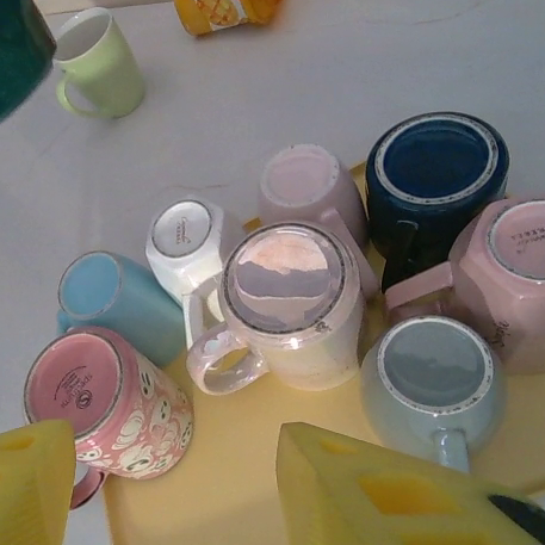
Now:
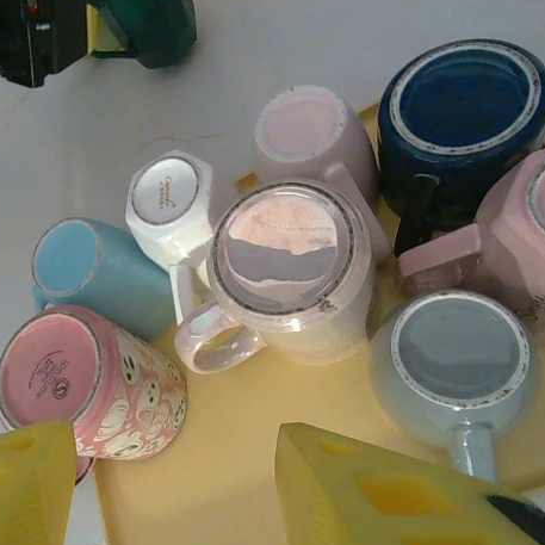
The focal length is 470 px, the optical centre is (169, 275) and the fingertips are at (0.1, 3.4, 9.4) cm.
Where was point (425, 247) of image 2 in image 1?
[407, 282]
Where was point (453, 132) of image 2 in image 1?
[428, 186]
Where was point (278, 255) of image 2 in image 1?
[280, 283]
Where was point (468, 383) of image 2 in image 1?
[442, 392]
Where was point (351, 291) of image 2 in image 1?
[342, 315]
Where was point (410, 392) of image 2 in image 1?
[394, 402]
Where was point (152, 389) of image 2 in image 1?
[164, 406]
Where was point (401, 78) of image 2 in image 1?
[384, 140]
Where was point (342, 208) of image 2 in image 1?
[335, 245]
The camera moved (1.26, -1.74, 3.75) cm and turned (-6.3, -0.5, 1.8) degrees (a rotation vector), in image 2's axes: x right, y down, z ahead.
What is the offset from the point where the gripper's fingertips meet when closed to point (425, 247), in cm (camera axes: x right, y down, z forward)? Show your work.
Same point in image 1: (407, 282)
Lens distortion: small
Corrected for the turn = (407, 282) rotated by (6.3, 0.5, -1.8) degrees = (413, 222)
Parallax in y = 222 - 247 = -25 px
Pixels from centre = 222 - 275 = -53 px
Depth = (focal length * move down - pixels from centre * move ahead) / parallax = (470 * (-1.74) - (-53) * 3.75) / (-25) = (-817.8 - (-198.75)) / (-25) = -619.05 / (-25) = 24.8 cm
Right of the camera = (x - centre x) * depth / focal length = (425 - 169) * 24.8 / 470 = 13.5 cm
Down from the camera = (y - centre y) * depth / focal length = (247 - 275) * 24.8 / 470 = -1.5 cm
Offset = (right, down, depth) - fingertips = (13.5, -1.5, 24.8) - (0.1, 3.4, 9.4) = (13.4, -4.9, 15.4) cm
Between the fingers? no
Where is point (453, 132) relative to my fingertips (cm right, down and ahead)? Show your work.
Same point in image 1: (428, 186)
Lens distortion: small
Corrected for the turn = (428, 186) rotated by (6.3, 0.5, -1.8) degrees = (437, 122)
Parallax in x = 437 - 453 = -16 px
Pixels from centre = 437 - 169 = 268 px
Depth = (focal length * move right - pixels from centre * move ahead) / parallax = (470 * 1.26 - 268 * 3.75) / (-16) = (592.2 - 1005) / (-16) = -412.8 / (-16) = 25.8 cm
Right of the camera ~ 15.8 cm
Down from the camera ~ -7.9 cm
Offset = (right, down, depth) - fingertips = (15.8, -7.9, 25.8) - (0.1, 3.4, 9.4) = (15.7, -11.3, 16.4) cm
Between the fingers? no
